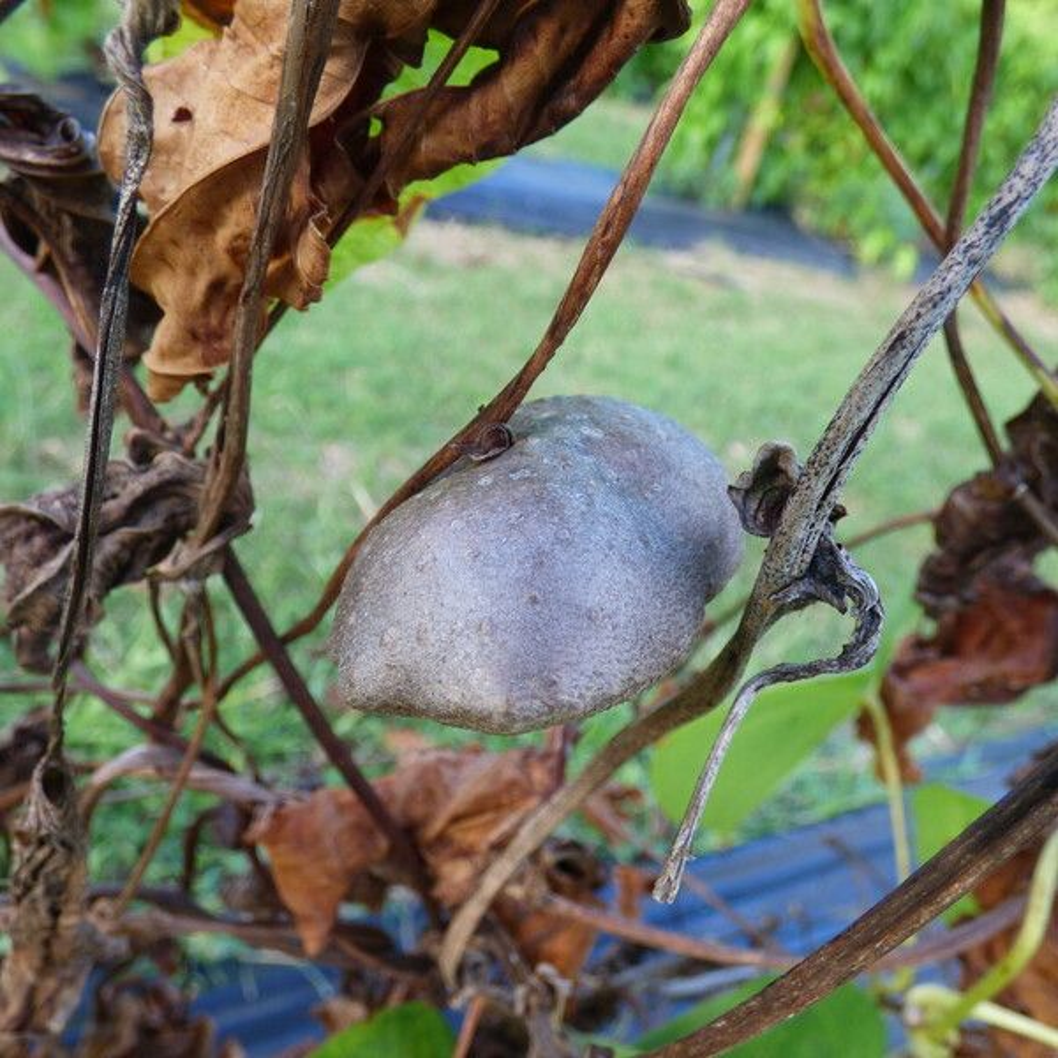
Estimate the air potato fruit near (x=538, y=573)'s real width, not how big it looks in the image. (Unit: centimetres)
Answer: 4.5
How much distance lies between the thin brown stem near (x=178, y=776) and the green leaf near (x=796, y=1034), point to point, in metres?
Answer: 0.151
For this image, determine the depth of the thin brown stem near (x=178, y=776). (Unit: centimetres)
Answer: 40.2
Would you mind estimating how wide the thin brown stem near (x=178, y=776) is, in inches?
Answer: 0.1
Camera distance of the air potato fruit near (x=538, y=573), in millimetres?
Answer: 282
